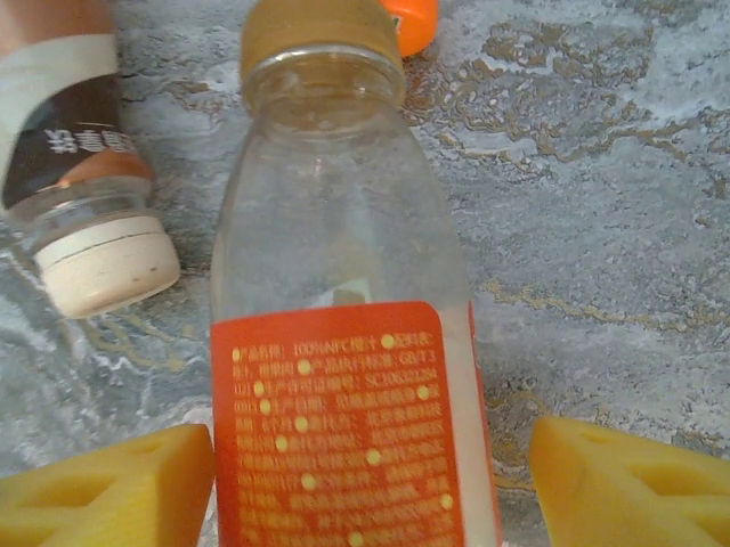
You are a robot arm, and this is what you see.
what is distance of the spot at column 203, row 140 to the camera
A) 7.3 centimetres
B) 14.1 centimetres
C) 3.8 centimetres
B
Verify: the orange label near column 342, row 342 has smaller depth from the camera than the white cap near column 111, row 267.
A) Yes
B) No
A
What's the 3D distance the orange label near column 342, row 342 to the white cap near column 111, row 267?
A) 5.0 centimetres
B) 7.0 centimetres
B
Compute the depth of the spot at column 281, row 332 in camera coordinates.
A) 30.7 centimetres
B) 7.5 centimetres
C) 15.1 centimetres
B
